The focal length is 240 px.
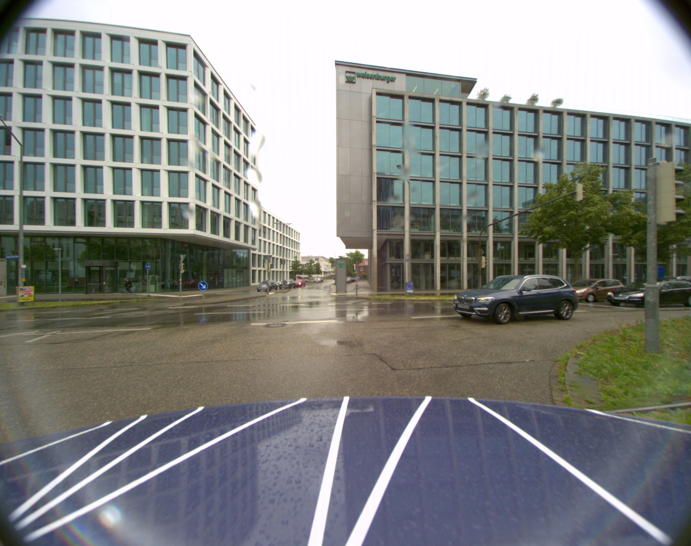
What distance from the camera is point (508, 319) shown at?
8.10 metres

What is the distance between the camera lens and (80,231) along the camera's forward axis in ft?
81.2

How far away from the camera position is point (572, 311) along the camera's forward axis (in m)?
8.78

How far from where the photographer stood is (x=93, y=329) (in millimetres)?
8280

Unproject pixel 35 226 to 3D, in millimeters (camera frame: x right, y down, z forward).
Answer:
(-30989, -4890, 24144)

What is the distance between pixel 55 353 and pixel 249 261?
45909 mm

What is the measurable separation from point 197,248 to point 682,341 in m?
40.7

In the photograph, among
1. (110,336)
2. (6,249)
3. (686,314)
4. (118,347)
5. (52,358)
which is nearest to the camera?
(52,358)

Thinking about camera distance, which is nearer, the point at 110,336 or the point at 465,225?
the point at 110,336

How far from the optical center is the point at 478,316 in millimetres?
8669

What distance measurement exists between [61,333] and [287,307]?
28.2ft

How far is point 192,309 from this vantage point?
13.2 m

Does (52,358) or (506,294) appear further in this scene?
(506,294)

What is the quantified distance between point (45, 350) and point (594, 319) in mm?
18149

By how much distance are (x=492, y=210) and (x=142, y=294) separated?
1659 inches

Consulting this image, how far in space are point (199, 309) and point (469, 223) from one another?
31.2m

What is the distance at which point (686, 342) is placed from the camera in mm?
5867

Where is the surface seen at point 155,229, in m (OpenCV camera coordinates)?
(-20.36, -4.90, 25.76)

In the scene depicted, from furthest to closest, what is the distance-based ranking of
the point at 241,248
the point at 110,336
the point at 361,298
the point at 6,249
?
the point at 6,249 → the point at 241,248 → the point at 361,298 → the point at 110,336

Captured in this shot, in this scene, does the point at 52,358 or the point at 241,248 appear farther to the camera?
the point at 241,248

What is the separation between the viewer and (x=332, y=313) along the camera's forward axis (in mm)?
11759

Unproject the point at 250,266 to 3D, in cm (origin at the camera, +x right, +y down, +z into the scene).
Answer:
(-1965, -187, 4942)

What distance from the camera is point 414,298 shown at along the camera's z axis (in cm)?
1956
